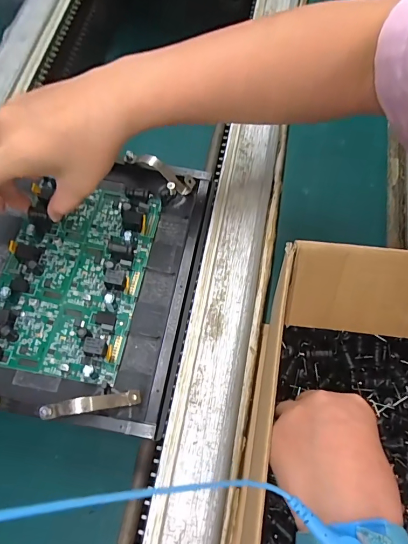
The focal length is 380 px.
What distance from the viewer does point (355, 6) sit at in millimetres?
303

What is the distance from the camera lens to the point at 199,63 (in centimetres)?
29.2

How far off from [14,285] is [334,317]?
0.856 feet

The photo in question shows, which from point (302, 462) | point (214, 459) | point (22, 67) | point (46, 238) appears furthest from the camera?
point (22, 67)

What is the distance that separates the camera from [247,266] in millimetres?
334

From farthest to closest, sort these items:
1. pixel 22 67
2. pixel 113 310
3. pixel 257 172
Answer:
1. pixel 22 67
2. pixel 257 172
3. pixel 113 310

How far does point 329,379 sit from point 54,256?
0.869ft

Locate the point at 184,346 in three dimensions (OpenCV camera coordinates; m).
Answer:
(-0.016, 0.064, 0.302)

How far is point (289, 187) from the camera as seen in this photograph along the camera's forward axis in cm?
46.9

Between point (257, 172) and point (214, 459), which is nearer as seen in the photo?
point (214, 459)

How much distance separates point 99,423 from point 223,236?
189 millimetres

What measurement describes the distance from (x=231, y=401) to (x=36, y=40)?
0.432 metres

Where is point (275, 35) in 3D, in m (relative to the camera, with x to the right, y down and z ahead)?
(0.049, -0.157, 0.297)

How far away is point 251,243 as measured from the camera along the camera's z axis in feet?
1.138

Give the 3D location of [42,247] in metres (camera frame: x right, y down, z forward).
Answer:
(-0.144, -0.017, 0.347)

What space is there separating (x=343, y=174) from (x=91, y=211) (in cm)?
29.4

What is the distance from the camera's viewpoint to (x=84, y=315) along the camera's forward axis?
317 millimetres

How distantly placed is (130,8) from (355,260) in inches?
23.21

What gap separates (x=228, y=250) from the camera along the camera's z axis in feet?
1.122

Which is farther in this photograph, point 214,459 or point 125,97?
point 125,97

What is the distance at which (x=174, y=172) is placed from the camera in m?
0.383

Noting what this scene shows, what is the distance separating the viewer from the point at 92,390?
286 mm

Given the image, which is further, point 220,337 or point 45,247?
point 45,247
